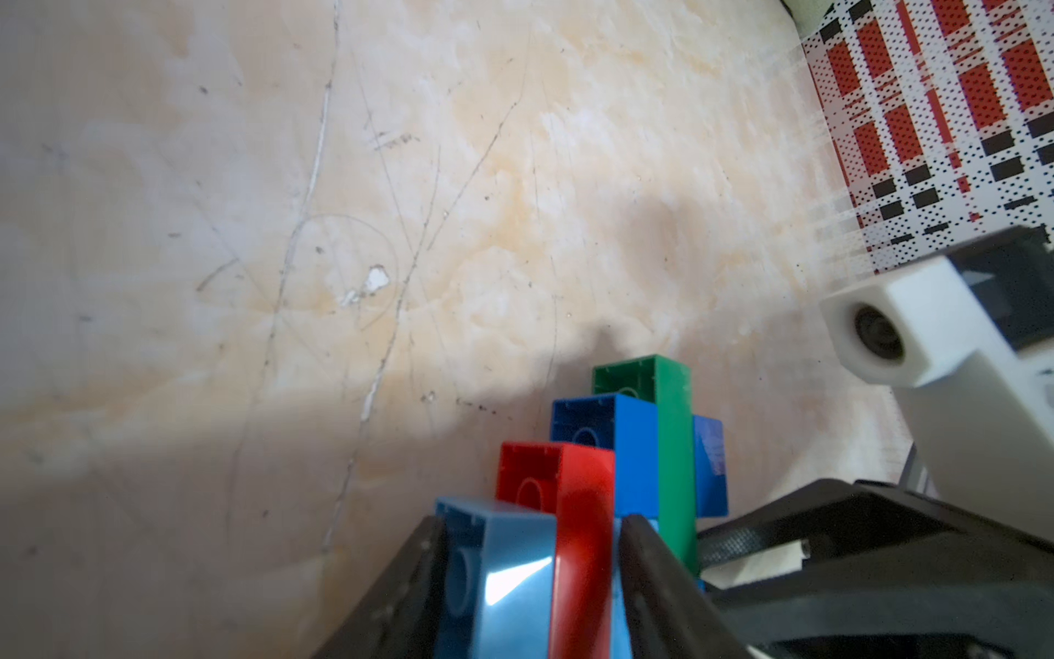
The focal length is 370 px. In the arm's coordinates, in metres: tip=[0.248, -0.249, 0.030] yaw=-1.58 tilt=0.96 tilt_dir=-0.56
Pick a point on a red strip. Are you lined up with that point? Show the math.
Red strip: at (575, 514)
Going straight down, the gripper lands at: (532, 535)
Gap right in the image ≈ 0.004 m
Gap up in the image ≈ 0.006 m
Image right, in the arm's axes = (cos(yaw), sin(yaw)) = (cos(-1.58), sin(-1.58)) = (-0.009, -1.000)
Image up, in the arm's axes = (-sin(yaw), cos(yaw)) = (1.000, -0.009)
Move = gap right * image right + gap up * image up = 0.004 * (-0.009, -1.000) + 0.006 * (1.000, -0.009) = (0.006, -0.004) m
New position = tip + move = (0.248, -0.249) + (0.006, -0.004) = (0.254, -0.253) m
Length of the move = sqrt(0.006^2 + (-0.004)^2) = 0.007 m
Lined up (within 0.02 m)? 0.007 < 0.02, so yes
